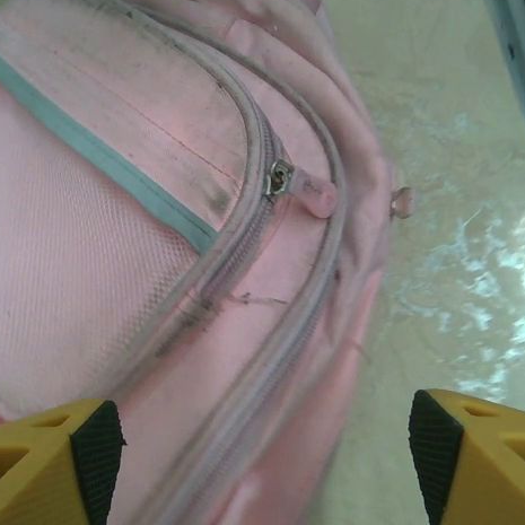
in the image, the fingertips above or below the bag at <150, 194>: below
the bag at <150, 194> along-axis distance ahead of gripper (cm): 8
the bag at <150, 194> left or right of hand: left
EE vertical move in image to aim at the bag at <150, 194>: up
